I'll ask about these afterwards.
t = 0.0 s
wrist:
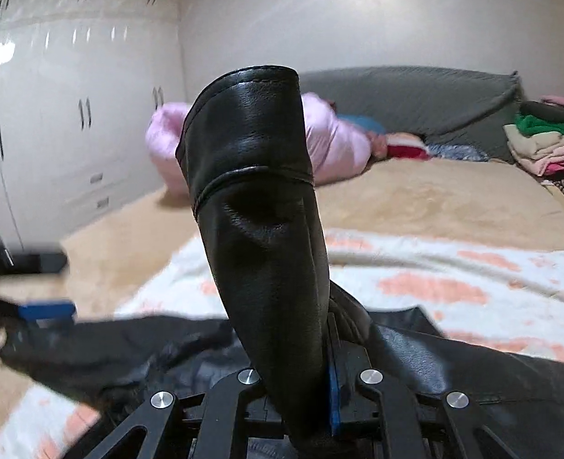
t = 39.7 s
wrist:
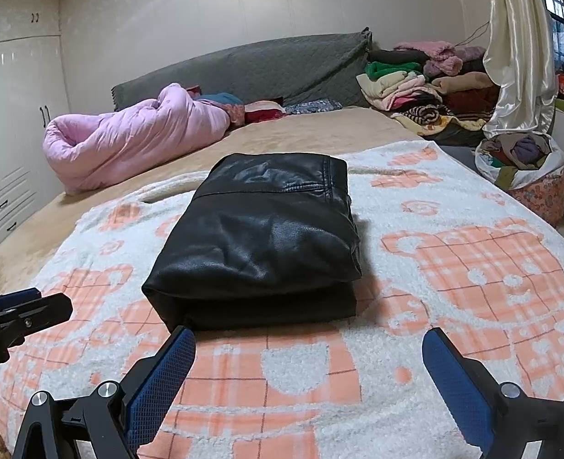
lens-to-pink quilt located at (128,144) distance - 101 cm
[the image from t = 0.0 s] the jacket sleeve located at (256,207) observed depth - 7 cm
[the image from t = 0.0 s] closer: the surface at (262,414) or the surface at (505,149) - the surface at (262,414)
